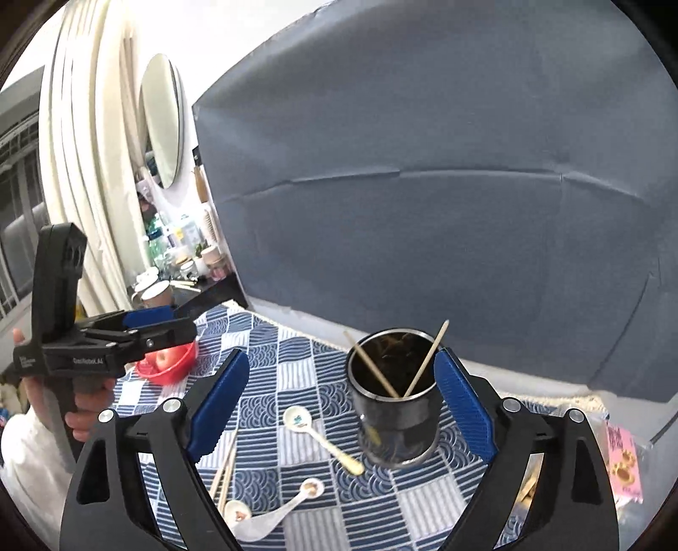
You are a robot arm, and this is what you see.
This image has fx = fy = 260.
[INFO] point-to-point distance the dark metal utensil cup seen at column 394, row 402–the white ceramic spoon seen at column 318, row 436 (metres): 0.191
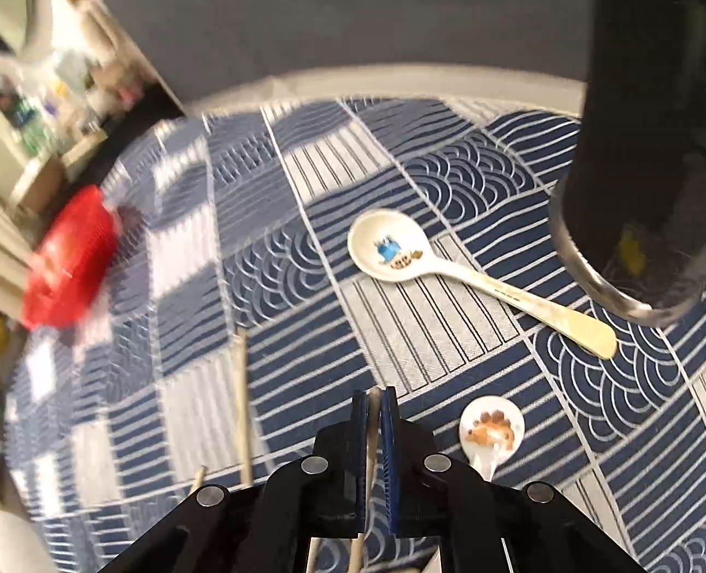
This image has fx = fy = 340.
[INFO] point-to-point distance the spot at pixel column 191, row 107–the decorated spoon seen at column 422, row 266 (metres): 0.552
